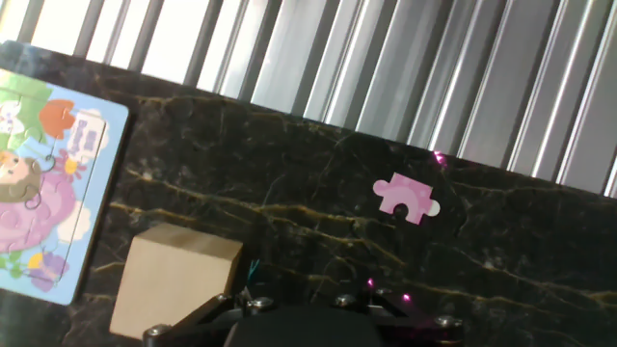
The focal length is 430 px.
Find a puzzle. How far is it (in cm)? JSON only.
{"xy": [61, 124], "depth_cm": 30.8}
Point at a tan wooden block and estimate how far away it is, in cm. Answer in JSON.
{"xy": [183, 259], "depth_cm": 25.8}
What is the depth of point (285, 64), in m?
0.322
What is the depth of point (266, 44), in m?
0.321
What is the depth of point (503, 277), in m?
0.329
